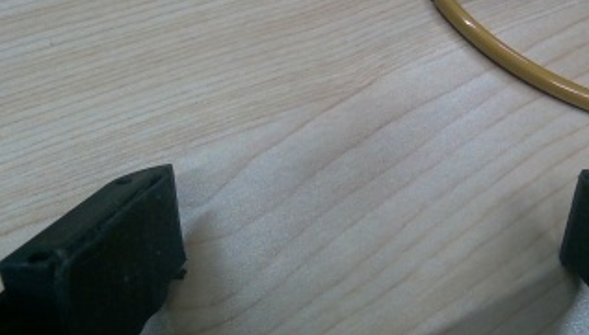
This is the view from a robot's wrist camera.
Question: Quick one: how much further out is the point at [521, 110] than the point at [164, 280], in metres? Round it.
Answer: 0.03

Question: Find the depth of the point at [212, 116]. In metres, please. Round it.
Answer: 0.12

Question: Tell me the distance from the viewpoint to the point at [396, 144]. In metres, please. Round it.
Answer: 0.11

